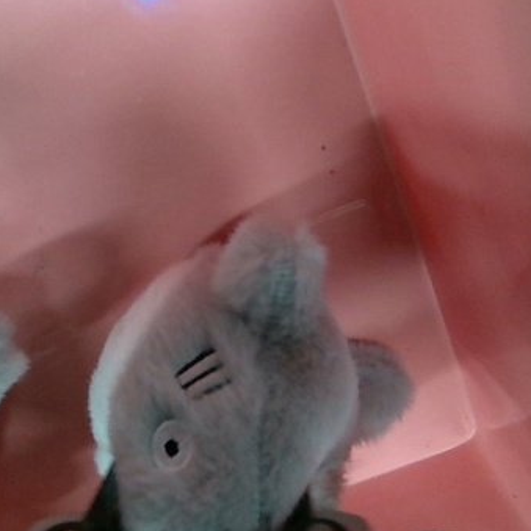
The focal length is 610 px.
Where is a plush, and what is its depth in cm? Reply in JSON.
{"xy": [232, 400], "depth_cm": 12.8}
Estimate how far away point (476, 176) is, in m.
0.122
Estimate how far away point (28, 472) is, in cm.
22.2
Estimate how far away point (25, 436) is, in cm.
21.4
